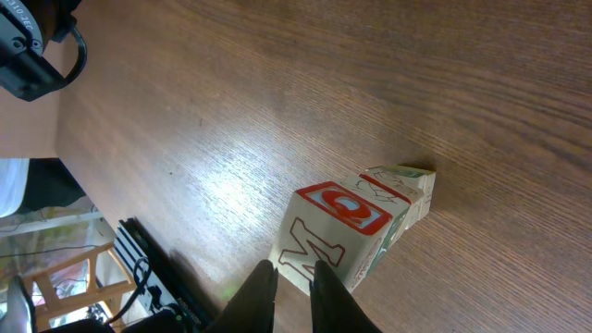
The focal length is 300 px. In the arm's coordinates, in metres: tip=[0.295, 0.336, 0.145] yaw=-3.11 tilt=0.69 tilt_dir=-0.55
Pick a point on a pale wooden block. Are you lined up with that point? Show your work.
Pale wooden block: at (336, 223)
Going straight down, the gripper lands at: (310, 264)
Offset right in the picture: about 0.007 m
Offset up in the picture: about 0.015 m
Picture right, in the arm's axes = (cos(yaw), sin(yaw)) = (cos(-3.11), sin(-3.11)) = (-1.000, -0.032)
Picture up, in the arm's axes = (-sin(yaw), cos(yaw)) = (0.032, -1.000)
Move = offset right * picture right + offset up * picture up = 0.007 * (-1.000, -0.032) + 0.015 * (0.032, -1.000) = (-0.007, -0.015) m
Goal = tip + move = (0.295, 0.336) + (-0.007, -0.015) = (0.288, 0.321) m
Length of the move = sqrt((-0.007)^2 + (-0.015)^2) = 0.017 m
Lined up (within 0.02 m)? 0.017 < 0.02, so yes
